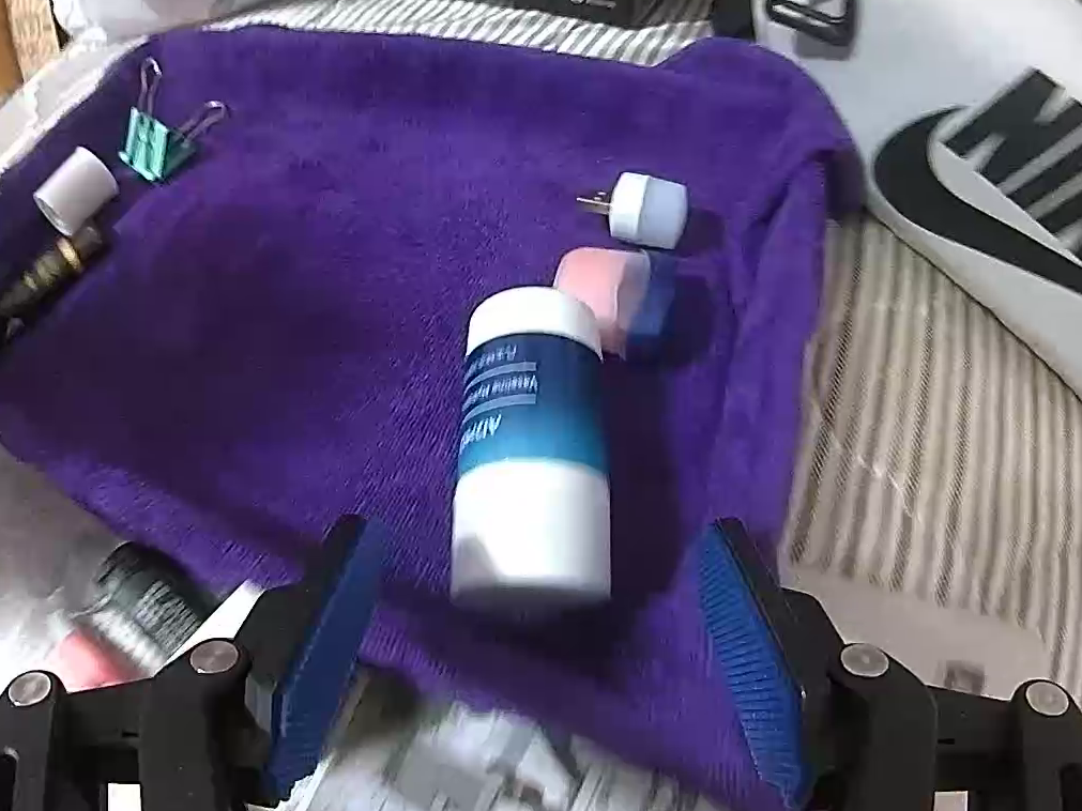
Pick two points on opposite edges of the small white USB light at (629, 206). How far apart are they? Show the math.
Actual span ≈ 3.5 cm
Edge pixels: (586, 196), (686, 220)
Span in pixels = √((686 − 586)² + (220 − 196)²) = 103 px
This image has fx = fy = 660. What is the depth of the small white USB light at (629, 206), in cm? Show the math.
Distance from the camera = focal length × actual span ÷ span in pixels = 660 × 3.5 ÷ 103 = 22.4 cm
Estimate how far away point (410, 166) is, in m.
0.25
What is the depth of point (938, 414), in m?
0.19
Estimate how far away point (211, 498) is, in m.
0.18
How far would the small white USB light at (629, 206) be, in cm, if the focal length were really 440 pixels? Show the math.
Distance from the camera = focal length × actual span ÷ span in pixels = 440 × 3.5 ÷ 103 = 15.0 cm
